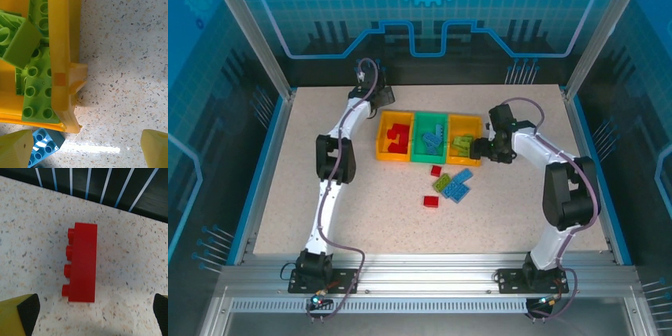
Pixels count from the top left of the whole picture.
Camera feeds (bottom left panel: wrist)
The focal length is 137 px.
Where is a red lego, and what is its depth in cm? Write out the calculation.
Position in the image: (82, 262)
Edge pixels: (77, 301), (81, 223)
Size in the image = √((81 − 77)² + (301 − 223)²) = 78 px
True size ≈ 6.4 cm
Distance = focal length × true size / size in the image = 137 × 6.4 / 78 = 11.2 cm
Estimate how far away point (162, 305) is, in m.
0.08
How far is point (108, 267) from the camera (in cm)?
14.0
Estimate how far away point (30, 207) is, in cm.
14.7
